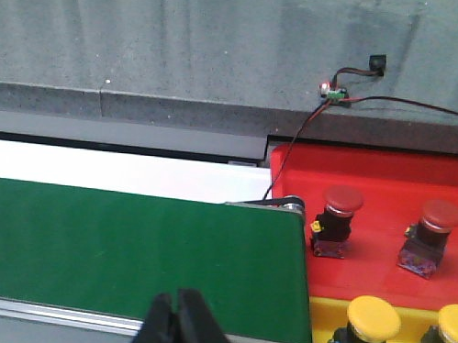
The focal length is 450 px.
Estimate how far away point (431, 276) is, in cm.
46.7
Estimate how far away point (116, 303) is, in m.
0.355
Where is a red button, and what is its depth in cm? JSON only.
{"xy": [343, 198], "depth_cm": 44.5}
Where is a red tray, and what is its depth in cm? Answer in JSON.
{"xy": [396, 182], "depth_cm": 58.7}
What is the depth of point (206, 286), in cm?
36.8
